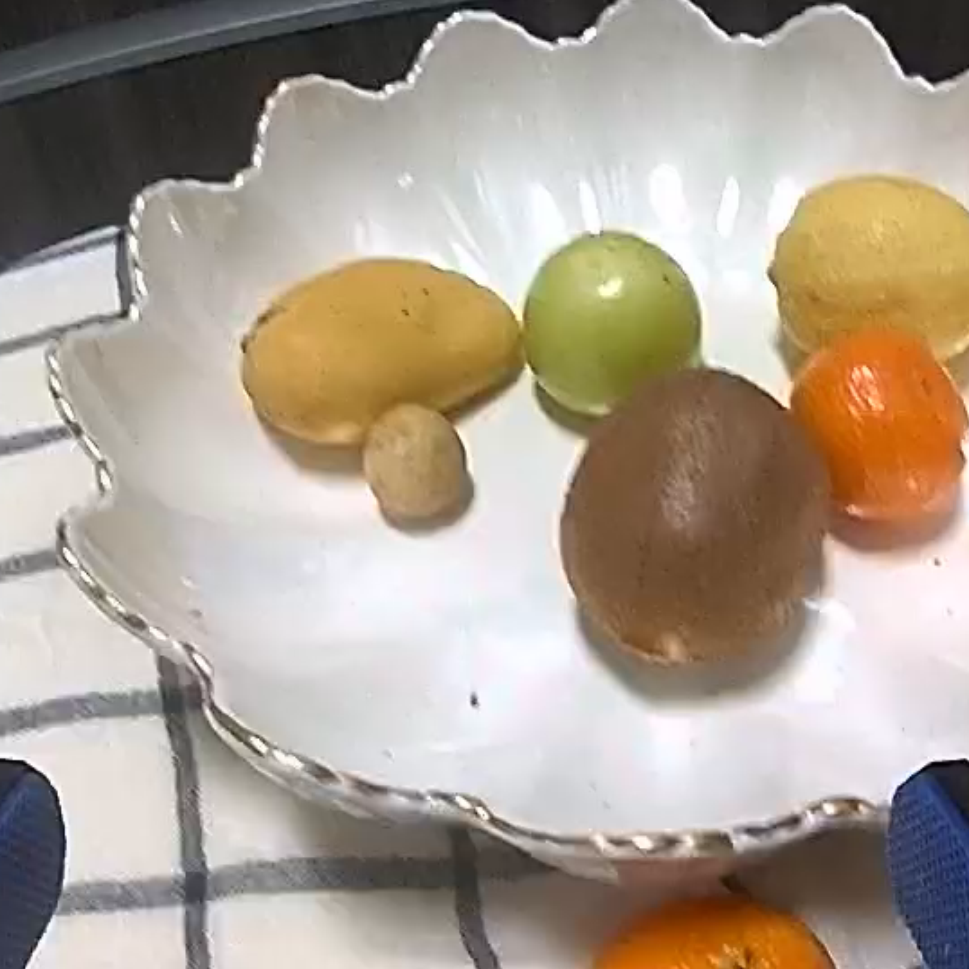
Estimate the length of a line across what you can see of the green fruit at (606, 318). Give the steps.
Physical size ≈ 4.8 cm
Opposite edges: (526, 365), (685, 273)
Size in the image = √((685 - 526)² + (365 - 273)²) = 184 px
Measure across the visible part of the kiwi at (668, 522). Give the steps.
Physical size ≈ 5.8 cm
Opposite edges: (567, 489), (822, 574)
Size in the image = √((822 - 567)² + (574 - 489)²) = 269 px
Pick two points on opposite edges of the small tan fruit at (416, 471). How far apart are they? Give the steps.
Physical size ≈ 3.3 cm
Opposite edges: (395, 406), (436, 529)
Size in the image = √((436 - 395)² + (529 - 406)²) = 130 px
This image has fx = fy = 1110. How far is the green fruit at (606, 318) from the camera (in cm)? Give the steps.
Depth = focal length × physical size / size in the image = 1110 × 4.8 / 184 = 29.0 cm
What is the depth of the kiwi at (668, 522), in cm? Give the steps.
Depth = focal length × physical size / size in the image = 1110 × 5.8 / 269 = 23.9 cm
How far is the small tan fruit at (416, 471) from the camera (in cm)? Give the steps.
Depth = focal length × physical size / size in the image = 1110 × 3.3 / 130 = 28.2 cm
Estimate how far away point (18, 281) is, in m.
0.405
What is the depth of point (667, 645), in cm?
22.7
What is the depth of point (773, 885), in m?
0.215
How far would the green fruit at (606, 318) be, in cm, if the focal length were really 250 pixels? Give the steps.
Depth = focal length × physical size / size in the image = 250 × 4.8 / 184 = 6.5 cm
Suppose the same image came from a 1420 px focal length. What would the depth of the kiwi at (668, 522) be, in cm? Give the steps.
Depth = focal length × physical size / size in the image = 1420 × 5.8 / 269 = 30.6 cm
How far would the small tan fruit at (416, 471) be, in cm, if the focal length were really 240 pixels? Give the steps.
Depth = focal length × physical size / size in the image = 240 × 3.3 / 130 = 6.1 cm
